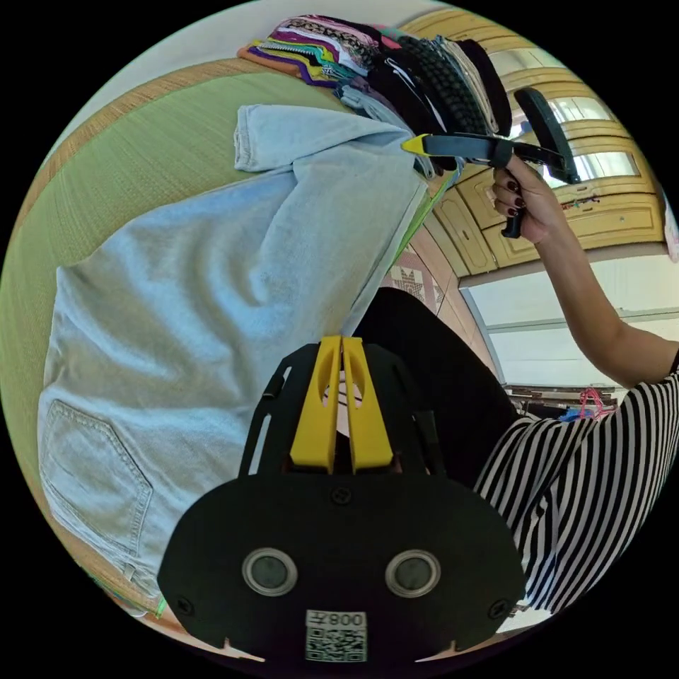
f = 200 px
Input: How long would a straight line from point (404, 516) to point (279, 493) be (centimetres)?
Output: about 3.6 cm
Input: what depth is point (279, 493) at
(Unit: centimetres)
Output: about 4.7 cm
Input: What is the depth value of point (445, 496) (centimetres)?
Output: about 4.4 cm
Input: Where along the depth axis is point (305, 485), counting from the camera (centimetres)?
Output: about 4.9 cm
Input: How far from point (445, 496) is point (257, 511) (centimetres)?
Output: about 5.4 cm
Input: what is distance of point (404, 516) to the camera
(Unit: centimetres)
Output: about 4.1 cm
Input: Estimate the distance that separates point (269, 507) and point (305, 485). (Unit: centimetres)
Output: about 1.3 cm
